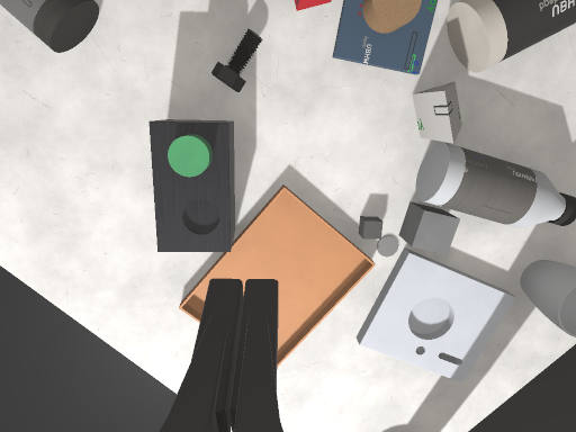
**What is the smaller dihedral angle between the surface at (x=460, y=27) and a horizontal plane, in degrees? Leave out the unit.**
90

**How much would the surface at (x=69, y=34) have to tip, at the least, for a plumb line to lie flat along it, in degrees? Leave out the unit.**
0

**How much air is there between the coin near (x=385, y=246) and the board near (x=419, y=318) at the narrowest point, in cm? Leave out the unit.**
0.6

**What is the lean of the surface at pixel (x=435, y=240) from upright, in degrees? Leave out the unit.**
90

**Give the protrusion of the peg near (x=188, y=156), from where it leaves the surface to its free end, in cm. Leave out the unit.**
1.9

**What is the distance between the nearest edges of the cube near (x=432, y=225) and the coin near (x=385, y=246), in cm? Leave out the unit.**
0.5

